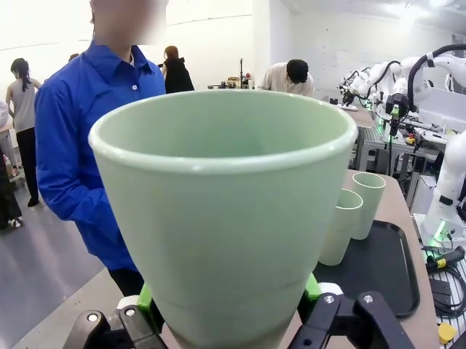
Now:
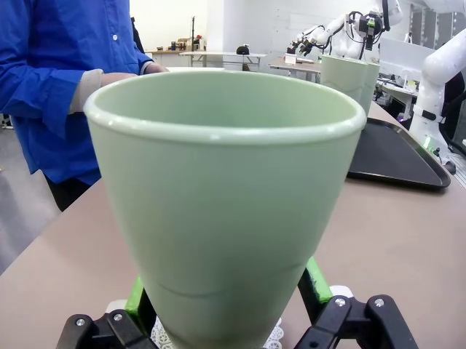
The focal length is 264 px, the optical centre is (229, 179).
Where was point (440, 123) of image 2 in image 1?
[458, 207]
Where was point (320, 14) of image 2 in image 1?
[365, 51]
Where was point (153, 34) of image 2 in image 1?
[204, 75]
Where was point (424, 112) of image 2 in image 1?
[442, 197]
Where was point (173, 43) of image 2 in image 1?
[223, 83]
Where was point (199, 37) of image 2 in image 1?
[248, 76]
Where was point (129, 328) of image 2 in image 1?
on the gripper
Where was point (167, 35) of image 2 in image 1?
[217, 73]
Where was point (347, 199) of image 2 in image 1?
hidden
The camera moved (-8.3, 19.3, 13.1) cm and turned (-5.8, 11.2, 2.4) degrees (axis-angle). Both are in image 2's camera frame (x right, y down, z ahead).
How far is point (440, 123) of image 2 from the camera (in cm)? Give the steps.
Same point in image 1: (458, 207)
Lens distortion: too large to triangulate
Estimated depth ≈ 74.4 cm
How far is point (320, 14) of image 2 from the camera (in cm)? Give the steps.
Same point in image 1: (365, 51)
Lens distortion: too large to triangulate
Estimated depth ≈ 388.6 cm
